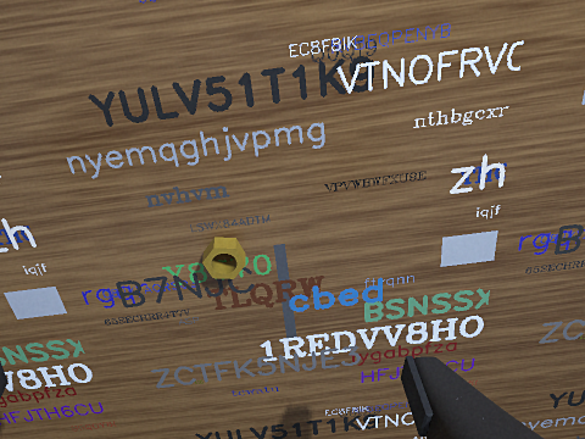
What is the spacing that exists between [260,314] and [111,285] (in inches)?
2.21

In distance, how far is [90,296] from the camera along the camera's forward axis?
18.5cm

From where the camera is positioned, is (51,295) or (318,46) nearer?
(318,46)

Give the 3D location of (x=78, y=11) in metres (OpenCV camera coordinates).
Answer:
(-0.057, -0.056, 0.135)

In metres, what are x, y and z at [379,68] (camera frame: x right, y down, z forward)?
(0.025, -0.044, 0.151)

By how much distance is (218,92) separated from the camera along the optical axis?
150 mm

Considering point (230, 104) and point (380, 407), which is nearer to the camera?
point (230, 104)

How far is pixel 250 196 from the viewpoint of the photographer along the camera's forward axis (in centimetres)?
16.9

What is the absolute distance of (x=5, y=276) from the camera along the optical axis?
0.582 feet

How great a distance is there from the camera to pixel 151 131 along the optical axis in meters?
0.15

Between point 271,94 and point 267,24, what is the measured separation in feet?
0.06

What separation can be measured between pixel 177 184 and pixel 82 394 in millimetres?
110

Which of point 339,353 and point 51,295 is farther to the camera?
point 339,353

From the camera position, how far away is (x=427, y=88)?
0.509 ft

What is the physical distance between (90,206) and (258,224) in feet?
0.18

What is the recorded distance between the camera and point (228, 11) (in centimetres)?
13.9

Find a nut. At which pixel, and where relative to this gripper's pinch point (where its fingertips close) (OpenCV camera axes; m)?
(219, 266), offset (-0.002, -0.024, 0.042)

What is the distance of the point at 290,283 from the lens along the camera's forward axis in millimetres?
190
